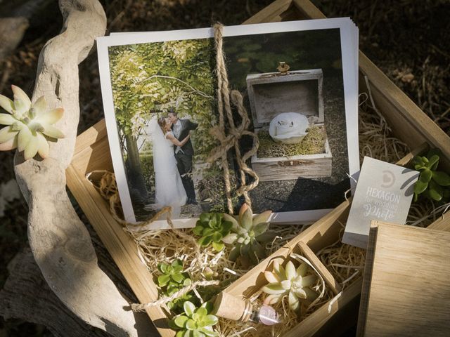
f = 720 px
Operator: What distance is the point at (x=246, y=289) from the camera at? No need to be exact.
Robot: Looking through the camera, the point at (x=246, y=289) is about 25 in away.
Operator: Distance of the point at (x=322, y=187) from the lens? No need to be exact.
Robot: Relative to the camera, the point at (x=322, y=187) sits at a depth of 26 in.
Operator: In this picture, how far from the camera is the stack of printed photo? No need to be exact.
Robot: The stack of printed photo is at a depth of 26 in.
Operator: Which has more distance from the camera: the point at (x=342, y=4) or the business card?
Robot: Seen from the camera, of the business card and the point at (x=342, y=4) the further one is the point at (x=342, y=4).
